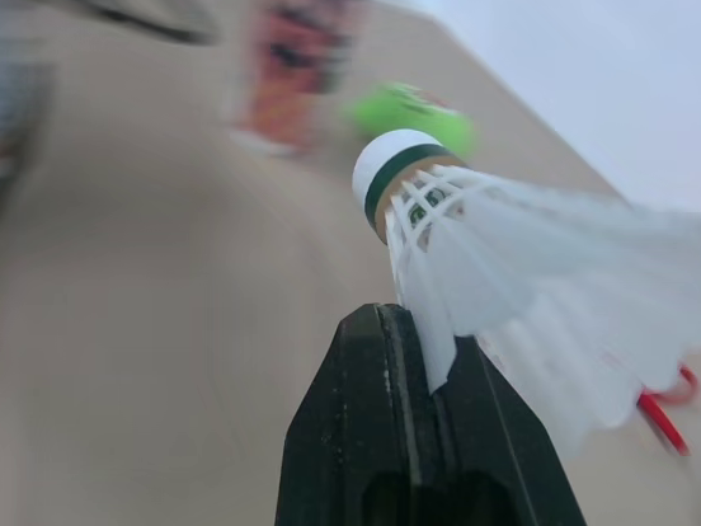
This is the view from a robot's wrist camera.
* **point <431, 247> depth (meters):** 0.089
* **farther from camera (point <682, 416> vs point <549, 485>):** point <682, 416>
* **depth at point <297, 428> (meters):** 0.062
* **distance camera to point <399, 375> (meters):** 0.066
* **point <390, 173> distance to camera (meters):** 0.106
